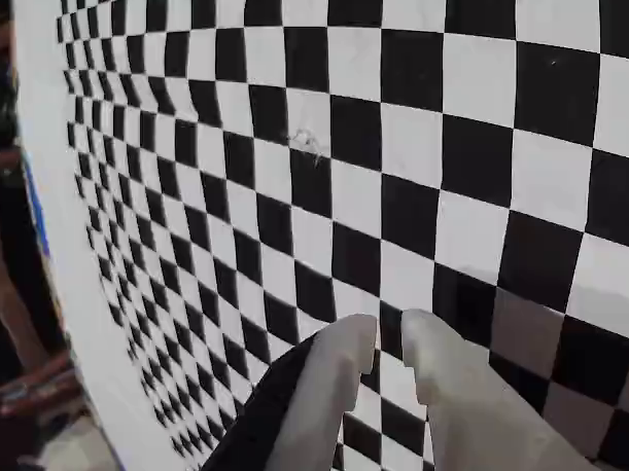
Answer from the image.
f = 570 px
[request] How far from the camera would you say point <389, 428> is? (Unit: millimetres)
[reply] It's roughly 192 mm from the lens.
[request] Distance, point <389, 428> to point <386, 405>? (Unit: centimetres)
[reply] The distance is about 1.1 cm.
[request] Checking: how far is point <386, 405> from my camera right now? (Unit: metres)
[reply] It's about 0.188 m away.
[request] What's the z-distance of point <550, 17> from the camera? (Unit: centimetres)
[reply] About 10.2 cm from the camera.
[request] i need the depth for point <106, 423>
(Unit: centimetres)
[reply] Maybe 64.6 cm.
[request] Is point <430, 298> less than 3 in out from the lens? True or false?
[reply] false
